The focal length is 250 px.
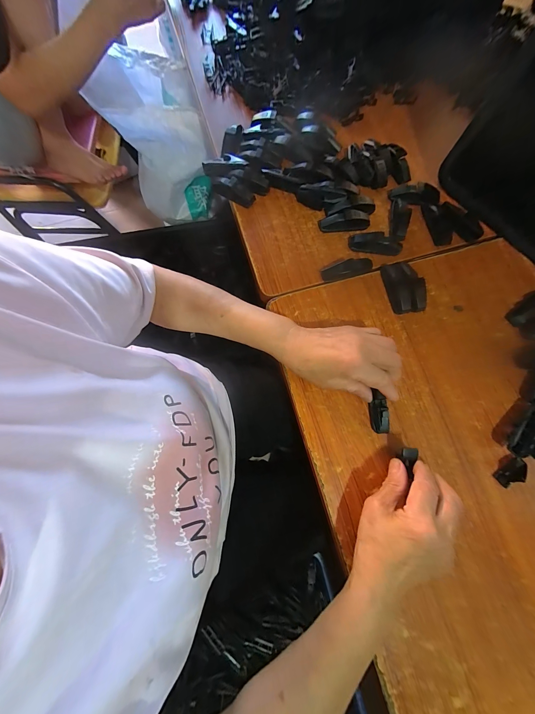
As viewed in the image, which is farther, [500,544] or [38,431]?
[500,544]

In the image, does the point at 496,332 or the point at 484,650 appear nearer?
the point at 484,650

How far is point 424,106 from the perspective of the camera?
0.462 m

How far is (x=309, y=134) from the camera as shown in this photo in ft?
1.357

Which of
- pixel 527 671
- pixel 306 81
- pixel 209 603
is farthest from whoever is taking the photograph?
pixel 209 603

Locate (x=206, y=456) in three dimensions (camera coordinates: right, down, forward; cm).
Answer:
(-7.0, 11.3, 29.0)

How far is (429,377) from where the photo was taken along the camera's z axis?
1.112 feet

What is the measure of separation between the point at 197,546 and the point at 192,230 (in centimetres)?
74.6

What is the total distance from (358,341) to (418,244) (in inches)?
9.07

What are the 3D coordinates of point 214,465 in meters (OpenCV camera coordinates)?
(-0.062, 0.128, 0.298)

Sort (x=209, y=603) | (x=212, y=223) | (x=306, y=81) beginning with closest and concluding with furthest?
1. (x=306, y=81)
2. (x=209, y=603)
3. (x=212, y=223)

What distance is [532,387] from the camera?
1.081 ft

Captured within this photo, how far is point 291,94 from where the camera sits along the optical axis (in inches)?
17.00

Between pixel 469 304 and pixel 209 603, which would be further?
pixel 209 603

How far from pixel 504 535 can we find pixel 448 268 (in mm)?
350

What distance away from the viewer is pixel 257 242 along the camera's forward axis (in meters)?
0.380

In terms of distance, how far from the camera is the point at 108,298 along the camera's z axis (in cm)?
24.0

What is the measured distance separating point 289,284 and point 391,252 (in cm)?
16.1

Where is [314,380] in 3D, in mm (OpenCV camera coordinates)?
(55, 27, 297)

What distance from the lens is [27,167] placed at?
0.597 metres

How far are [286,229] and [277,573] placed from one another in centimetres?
71.5

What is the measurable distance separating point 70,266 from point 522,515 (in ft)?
1.787

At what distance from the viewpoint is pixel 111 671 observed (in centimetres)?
15.1
